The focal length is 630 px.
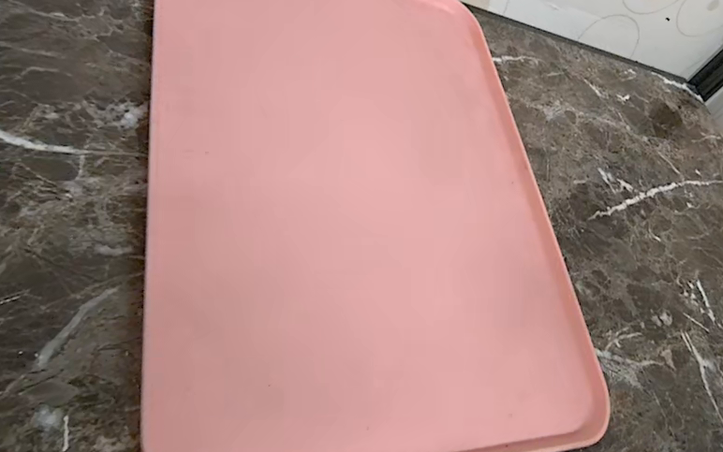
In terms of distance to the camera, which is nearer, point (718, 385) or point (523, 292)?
point (523, 292)

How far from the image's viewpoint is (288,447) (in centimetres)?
31.3

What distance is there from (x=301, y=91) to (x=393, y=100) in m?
0.073

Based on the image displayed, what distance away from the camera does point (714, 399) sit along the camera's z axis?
0.461 meters

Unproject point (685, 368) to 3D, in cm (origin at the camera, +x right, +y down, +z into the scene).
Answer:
(25.2, 10.6, 46.3)

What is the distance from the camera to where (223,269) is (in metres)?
0.341

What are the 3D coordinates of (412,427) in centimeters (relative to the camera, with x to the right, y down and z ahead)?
(3.0, 9.6, 34.2)

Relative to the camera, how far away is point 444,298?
393 millimetres

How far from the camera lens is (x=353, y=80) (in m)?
0.454

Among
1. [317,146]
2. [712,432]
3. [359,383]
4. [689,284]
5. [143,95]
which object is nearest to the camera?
[359,383]

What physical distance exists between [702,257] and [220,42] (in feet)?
1.494

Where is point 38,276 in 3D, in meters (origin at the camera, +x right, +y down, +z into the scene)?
(-0.130, 0.017, 0.311)

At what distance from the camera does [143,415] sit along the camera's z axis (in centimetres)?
28.7

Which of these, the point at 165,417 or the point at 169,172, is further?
the point at 169,172

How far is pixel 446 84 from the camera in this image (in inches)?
19.78

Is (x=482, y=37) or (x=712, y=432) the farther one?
(x=482, y=37)

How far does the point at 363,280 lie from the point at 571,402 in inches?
5.95

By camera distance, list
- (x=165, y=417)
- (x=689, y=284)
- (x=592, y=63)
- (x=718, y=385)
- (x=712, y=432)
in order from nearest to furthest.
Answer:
1. (x=165, y=417)
2. (x=712, y=432)
3. (x=718, y=385)
4. (x=689, y=284)
5. (x=592, y=63)

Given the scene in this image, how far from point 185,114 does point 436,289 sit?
6.73 inches

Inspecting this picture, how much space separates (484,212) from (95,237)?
237 mm

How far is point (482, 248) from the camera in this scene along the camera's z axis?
427 millimetres

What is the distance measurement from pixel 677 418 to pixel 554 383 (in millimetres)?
117

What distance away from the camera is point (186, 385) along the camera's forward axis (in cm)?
30.8
